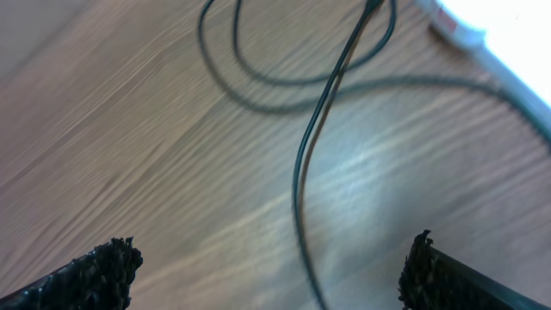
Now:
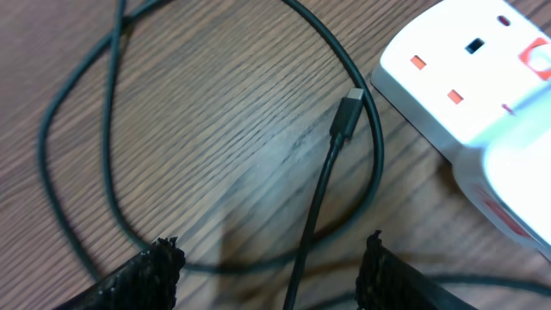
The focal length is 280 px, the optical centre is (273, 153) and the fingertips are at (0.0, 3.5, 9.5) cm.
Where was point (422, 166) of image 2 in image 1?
[418, 27]
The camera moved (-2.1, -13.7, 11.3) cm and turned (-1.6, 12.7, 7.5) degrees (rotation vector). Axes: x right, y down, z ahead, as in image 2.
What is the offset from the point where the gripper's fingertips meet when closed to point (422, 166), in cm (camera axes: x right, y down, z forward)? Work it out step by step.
In image 1: (418, 27)
Lens distortion: small
With the camera's turn undone = (418, 27) rotated by (1.6, -12.7, -7.5) degrees = (331, 15)
Disparity in y = 15 − 166 = -151 px
Pixels from centre = 15 − 153 = -138 px
Depth = (focal length × move down − pixels from centre × move ahead) / disparity = (280 × (-13.7) − (-138) × 11.3) / (-151) = (-3836 − (-1559.4)) / (-151) = -2276.6 / (-151) = 15.1 cm
Right of the camera = (x − centre x) × depth / focal length = (422 − 273) × 15.1 / 280 = 8.0 cm
Down from the camera = (y − centre y) × depth / focal length = (166 − 153) × 15.1 / 280 = 0.7 cm
Offset = (right, down, depth) − fingertips = (8.0, 0.7, 15.1) − (0.0, 3.5, 9.5) = (8.0, -2.8, 5.6) cm
Would the fingertips close on that exact spot? no
